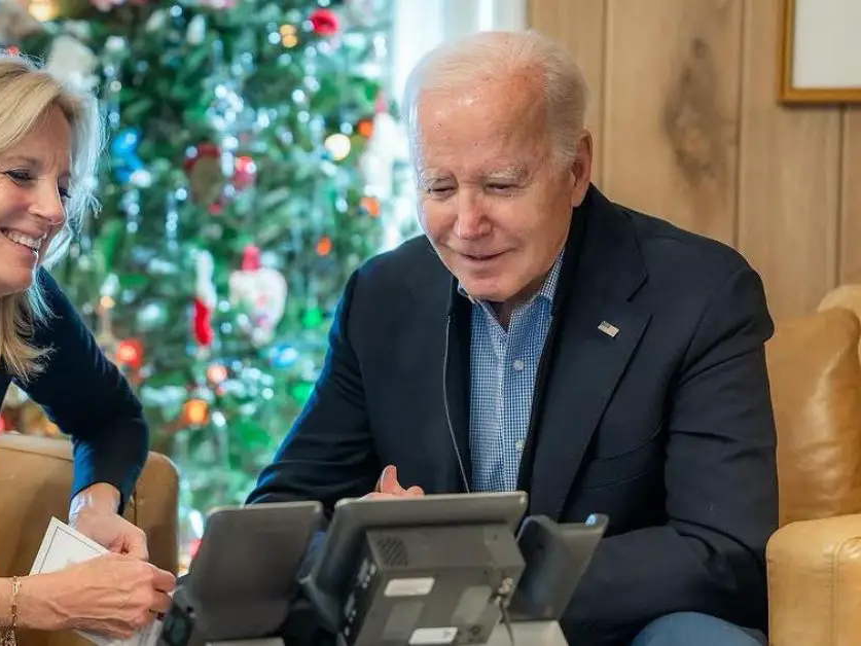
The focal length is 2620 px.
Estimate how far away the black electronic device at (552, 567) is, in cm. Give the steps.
Edges: (544, 516), (544, 620)
Actual size ~ 8.6 cm
Size in pixels = 620 - 516 = 104 px
Depth = focal length * actual size / size in pixels = 2620 * 8.6 / 104 = 216.7 cm
